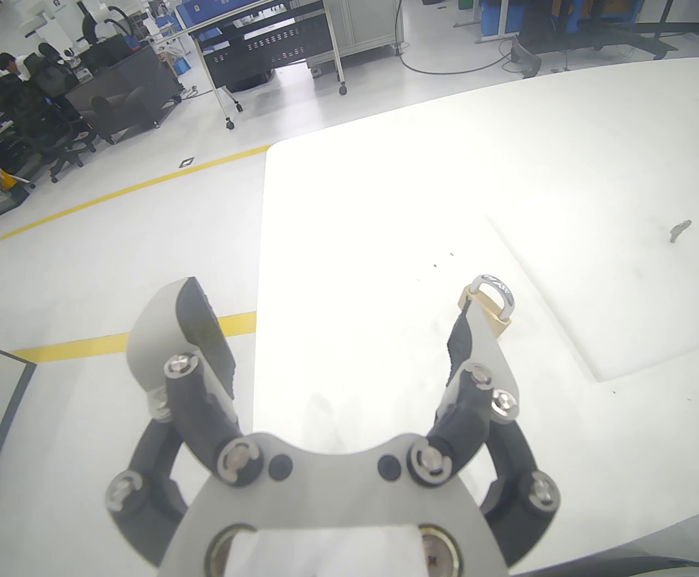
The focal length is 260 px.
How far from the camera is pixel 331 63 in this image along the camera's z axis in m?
2.818

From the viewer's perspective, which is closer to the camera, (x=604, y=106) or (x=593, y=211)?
(x=593, y=211)

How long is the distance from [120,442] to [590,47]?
3.823m

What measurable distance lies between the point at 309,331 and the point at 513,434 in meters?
0.215

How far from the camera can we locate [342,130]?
464 millimetres

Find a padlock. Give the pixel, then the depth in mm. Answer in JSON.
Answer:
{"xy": [500, 322], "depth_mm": 209}

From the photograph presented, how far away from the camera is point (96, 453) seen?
983 mm

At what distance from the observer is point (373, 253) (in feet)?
1.004

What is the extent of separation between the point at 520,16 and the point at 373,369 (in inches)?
143.45

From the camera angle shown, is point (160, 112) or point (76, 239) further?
point (160, 112)

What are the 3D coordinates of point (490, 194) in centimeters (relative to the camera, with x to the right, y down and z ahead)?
(18.3, -11.4, 31.2)

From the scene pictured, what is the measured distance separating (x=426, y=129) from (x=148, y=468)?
498 millimetres

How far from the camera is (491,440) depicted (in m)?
0.079

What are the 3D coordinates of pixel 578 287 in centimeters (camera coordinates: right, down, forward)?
(22.2, -0.1, 23.2)

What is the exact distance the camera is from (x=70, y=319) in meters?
1.434

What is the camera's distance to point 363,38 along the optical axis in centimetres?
248.7

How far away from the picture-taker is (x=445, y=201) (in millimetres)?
321

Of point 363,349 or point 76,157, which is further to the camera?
point 76,157
